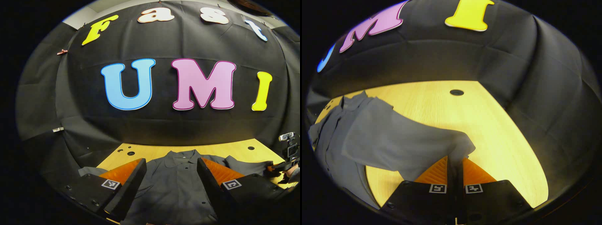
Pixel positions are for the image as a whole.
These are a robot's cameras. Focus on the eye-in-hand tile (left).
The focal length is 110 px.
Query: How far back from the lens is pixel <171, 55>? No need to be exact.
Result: ~47 cm
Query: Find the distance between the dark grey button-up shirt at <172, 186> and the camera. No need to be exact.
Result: ~35 cm
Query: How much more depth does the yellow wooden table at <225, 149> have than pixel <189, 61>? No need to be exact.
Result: ~7 cm
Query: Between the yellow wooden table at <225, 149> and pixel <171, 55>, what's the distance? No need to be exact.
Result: ~74 cm
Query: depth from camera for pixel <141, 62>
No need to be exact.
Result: ~51 cm
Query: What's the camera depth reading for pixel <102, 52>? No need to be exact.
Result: ~53 cm
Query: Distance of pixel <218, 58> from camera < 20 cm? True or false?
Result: false
